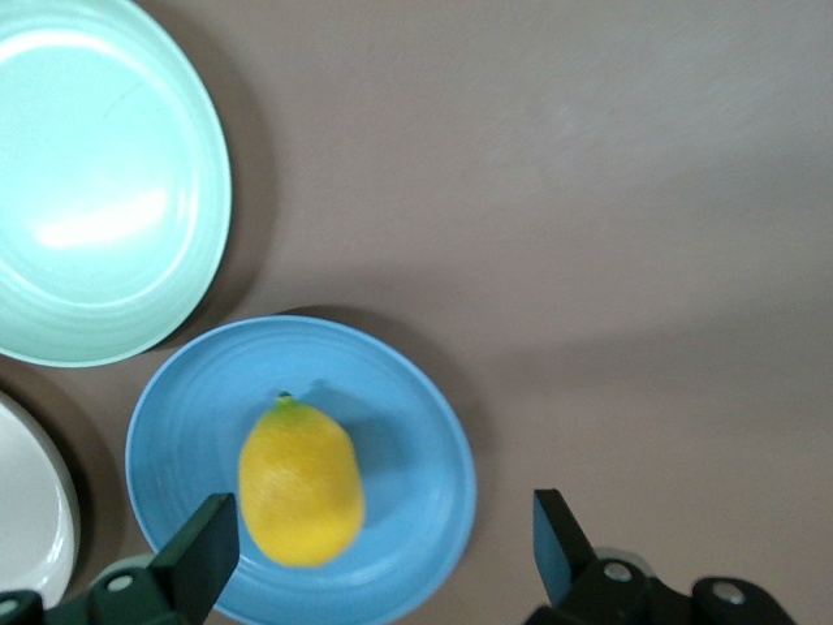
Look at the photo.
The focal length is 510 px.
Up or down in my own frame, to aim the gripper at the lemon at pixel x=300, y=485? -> The gripper should go down.
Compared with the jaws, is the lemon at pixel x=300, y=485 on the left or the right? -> Left.
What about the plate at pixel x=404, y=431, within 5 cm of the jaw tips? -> no
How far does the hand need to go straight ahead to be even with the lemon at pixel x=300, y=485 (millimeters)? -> Around 69 mm forward.
